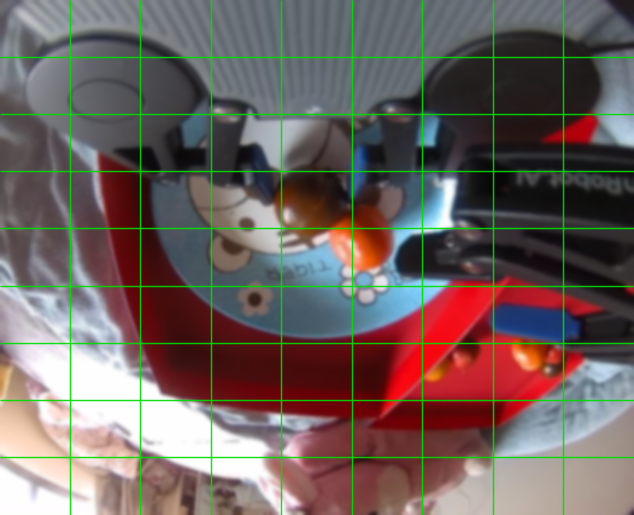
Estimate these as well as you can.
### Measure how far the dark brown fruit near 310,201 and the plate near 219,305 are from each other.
around 0.118 metres

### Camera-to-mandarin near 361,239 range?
around 0.148 metres

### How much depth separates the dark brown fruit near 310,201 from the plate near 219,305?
around 0.079 metres

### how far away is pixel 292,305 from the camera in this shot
around 0.233 metres

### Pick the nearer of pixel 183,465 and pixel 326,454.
pixel 326,454

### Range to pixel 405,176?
around 0.087 metres

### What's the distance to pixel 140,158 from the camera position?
around 0.072 metres

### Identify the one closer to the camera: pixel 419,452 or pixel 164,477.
pixel 419,452

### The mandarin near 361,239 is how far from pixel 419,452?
around 0.415 metres

